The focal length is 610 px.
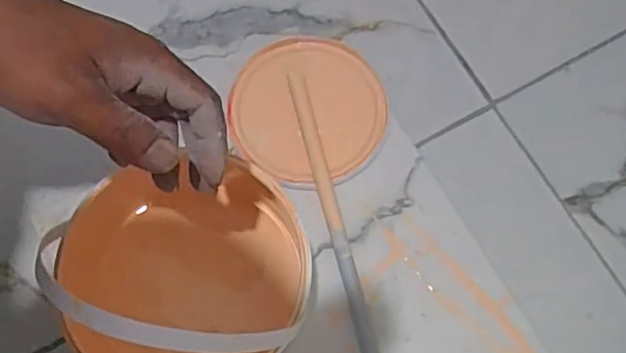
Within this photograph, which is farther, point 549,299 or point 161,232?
point 549,299

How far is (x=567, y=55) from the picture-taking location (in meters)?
0.702

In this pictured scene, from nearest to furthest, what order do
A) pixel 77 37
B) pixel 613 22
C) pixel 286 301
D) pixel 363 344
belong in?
pixel 77 37 < pixel 286 301 < pixel 363 344 < pixel 613 22

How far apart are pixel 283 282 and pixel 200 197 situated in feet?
0.338

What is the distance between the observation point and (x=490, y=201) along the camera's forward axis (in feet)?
2.152

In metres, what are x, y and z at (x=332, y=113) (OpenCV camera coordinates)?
(0.021, -0.069, 0.668)

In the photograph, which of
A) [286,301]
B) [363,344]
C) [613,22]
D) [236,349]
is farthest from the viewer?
[613,22]

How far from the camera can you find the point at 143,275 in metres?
0.525

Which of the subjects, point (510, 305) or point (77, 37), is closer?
point (77, 37)

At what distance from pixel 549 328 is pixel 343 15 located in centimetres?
41.3

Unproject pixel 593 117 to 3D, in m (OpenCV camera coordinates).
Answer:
(0.315, -0.066, 0.681)

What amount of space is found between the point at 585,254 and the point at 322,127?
30.9cm

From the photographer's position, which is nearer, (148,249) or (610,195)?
(148,249)

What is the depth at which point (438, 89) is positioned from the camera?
0.684 metres

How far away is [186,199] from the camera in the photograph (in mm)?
529

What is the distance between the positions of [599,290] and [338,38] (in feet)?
1.285

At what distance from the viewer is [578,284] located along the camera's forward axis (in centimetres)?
63.0

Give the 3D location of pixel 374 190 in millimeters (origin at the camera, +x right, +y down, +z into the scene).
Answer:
(65, 15, 645)

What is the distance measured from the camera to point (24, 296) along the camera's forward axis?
0.625 metres

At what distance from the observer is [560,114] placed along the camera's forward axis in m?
0.685

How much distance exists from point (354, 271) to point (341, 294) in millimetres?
28

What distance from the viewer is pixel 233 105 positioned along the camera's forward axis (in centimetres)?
69.9

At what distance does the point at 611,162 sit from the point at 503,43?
0.585 ft
